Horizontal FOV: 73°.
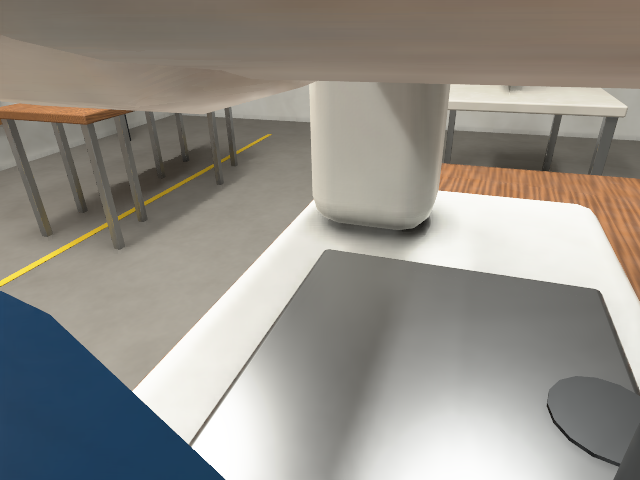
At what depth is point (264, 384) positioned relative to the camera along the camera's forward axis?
31.1 cm

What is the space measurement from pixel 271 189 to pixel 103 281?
144.2 cm

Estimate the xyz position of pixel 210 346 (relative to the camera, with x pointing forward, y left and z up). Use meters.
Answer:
(0.371, 0.094, -0.091)

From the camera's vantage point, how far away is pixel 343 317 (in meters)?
0.378

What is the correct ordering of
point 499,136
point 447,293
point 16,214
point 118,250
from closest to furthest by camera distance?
point 447,293 < point 118,250 < point 16,214 < point 499,136

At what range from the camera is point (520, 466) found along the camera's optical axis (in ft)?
0.824

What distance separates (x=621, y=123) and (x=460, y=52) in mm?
5249

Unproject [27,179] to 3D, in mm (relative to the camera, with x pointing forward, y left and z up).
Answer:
(2458, 1661, 343)

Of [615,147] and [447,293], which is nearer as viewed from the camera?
[447,293]

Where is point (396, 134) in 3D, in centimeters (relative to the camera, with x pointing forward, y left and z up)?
(47.8, -8.4, 11.6)

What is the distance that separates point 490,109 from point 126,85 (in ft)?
7.388

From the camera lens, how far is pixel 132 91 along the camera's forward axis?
2.89 inches

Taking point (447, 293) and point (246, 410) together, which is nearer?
point (246, 410)

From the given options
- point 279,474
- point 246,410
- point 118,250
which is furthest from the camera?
point 118,250

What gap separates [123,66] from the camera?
68 millimetres

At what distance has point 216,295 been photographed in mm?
2038

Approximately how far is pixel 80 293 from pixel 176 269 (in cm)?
45.1

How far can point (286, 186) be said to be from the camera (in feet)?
10.900

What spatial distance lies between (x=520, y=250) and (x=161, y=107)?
0.501 metres

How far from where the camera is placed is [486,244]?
0.523m

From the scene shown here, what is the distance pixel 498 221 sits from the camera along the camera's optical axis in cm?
57.9

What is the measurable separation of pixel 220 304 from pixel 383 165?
9.37 inches

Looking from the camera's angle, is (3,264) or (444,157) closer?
(3,264)
